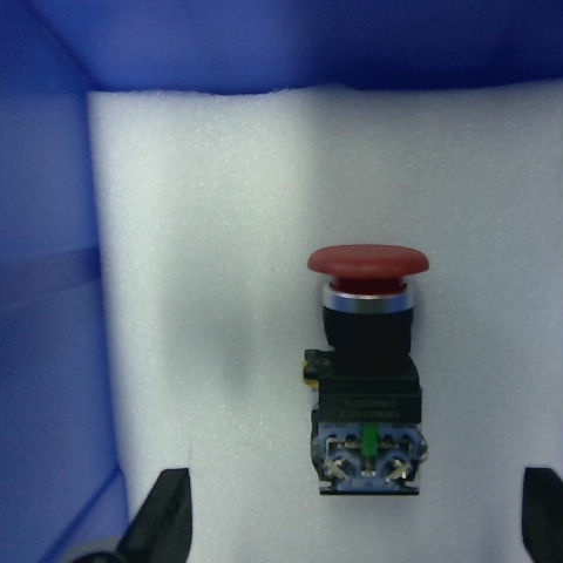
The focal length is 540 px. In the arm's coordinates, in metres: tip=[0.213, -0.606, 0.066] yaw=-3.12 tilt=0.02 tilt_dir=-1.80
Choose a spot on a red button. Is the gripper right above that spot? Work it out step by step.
Red button: at (361, 269)
Going straight down, the gripper lands at: (358, 459)
Offset right in the picture ≈ 0.001 m
Offset up in the picture ≈ 0.062 m
Picture right, in the arm's axes = (cos(yaw), sin(yaw)) = (cos(-3.12), sin(-3.12)) = (-1.000, -0.022)
Picture up, in the arm's axes = (-sin(yaw), cos(yaw)) = (0.022, -1.000)
Move = offset right * picture right + offset up * picture up = 0.001 * (-1.000, -0.022) + 0.062 * (0.022, -1.000) = (0.000, -0.062) m
New position = tip + move = (0.213, -0.606) + (0.000, -0.062) = (0.213, -0.668) m
Distance to move = sqrt(0.000^2 + (-0.062)^2) = 0.062 m
Lined up (within 0.02 m)? 0.062 >= 0.02, so no
